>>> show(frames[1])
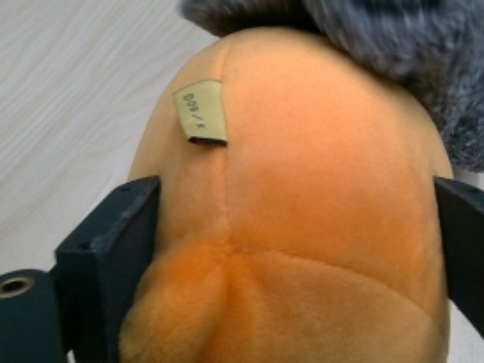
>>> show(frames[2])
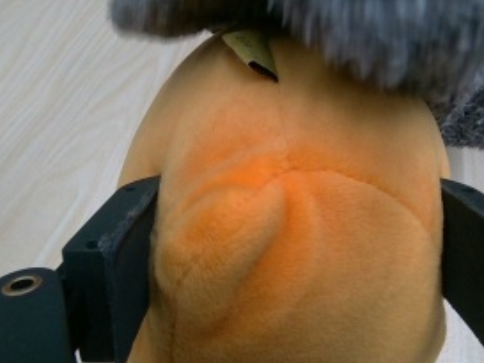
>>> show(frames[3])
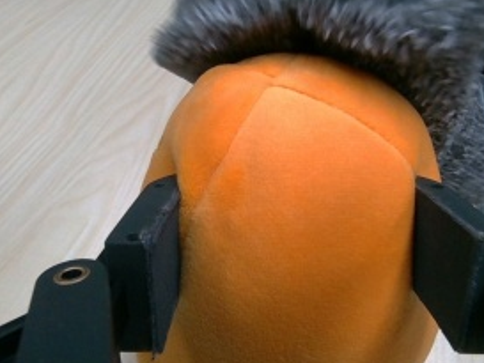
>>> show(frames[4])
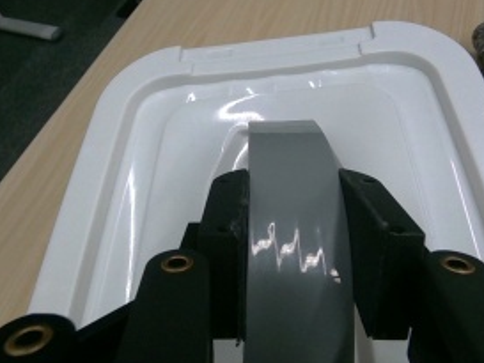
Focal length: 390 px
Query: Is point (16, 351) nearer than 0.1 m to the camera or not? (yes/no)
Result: Yes
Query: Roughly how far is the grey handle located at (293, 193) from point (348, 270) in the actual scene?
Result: Approx. 0.023 m
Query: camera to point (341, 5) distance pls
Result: Approx. 0.422 m
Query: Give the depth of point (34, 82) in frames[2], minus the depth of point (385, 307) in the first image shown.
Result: 0.215 m
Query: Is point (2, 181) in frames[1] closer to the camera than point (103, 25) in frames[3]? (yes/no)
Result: Yes
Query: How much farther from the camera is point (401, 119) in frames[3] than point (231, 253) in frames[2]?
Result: 0.022 m
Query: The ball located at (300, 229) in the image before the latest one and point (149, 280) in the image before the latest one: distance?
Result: Approx. 0.032 m
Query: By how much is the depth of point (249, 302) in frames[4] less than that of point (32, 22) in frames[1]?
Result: 0.254 m
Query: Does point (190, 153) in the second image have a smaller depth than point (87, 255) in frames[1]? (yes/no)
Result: No
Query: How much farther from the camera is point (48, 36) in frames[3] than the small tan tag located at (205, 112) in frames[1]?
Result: 0.308 m
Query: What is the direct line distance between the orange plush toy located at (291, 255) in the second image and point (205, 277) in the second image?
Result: Approx. 0.016 m
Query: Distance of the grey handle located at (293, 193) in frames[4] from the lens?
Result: Approx. 0.099 m
